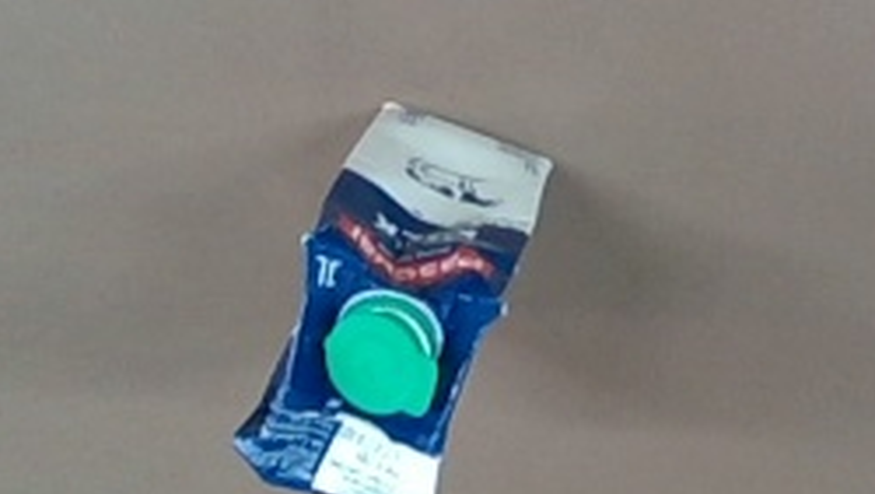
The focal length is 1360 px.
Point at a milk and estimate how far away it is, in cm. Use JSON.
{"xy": [390, 348], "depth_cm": 38.3}
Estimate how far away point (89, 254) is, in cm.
58.7
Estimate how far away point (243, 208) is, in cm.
58.0
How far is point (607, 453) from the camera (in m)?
0.601
